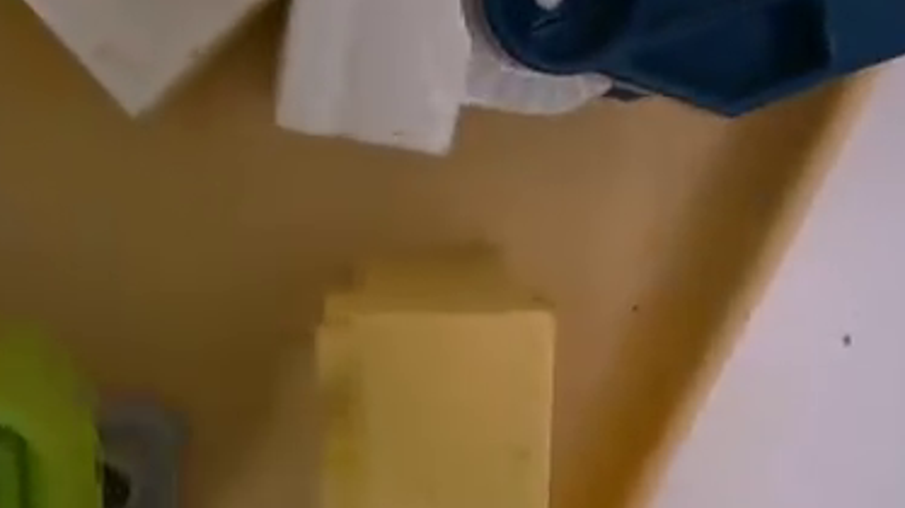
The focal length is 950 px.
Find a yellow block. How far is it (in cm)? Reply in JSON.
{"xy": [431, 351], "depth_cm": 9.3}
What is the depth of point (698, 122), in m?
0.118
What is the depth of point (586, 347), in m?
0.126
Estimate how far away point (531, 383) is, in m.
0.094
